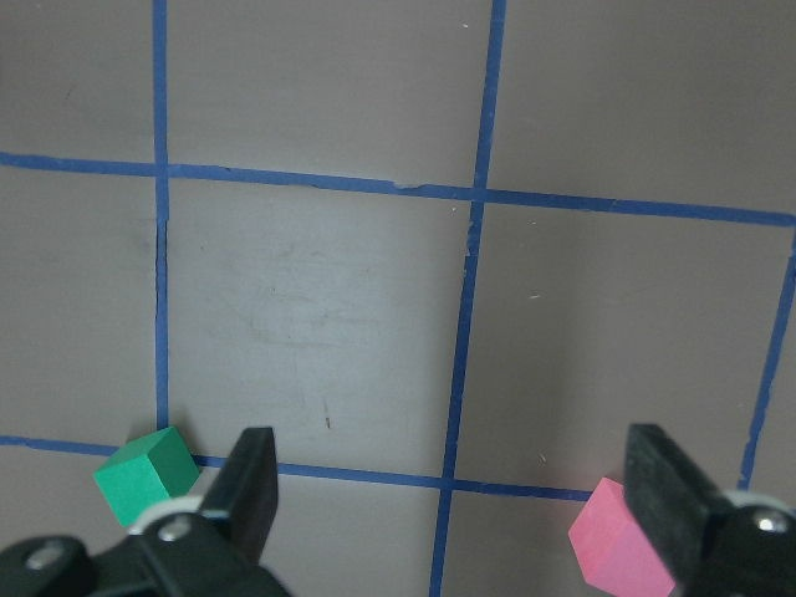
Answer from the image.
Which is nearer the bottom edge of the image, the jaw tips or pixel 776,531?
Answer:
Pixel 776,531
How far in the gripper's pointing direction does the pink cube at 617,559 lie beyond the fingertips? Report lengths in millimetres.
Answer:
Around 216 mm
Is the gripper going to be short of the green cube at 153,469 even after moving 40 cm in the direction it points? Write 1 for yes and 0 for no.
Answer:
0
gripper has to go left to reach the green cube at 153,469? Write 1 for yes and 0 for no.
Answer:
1
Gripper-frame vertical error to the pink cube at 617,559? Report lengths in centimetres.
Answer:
19.3 cm down
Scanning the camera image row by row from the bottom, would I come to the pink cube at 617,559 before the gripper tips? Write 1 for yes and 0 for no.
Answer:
1
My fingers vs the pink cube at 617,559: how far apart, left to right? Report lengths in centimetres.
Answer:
13.0 cm right
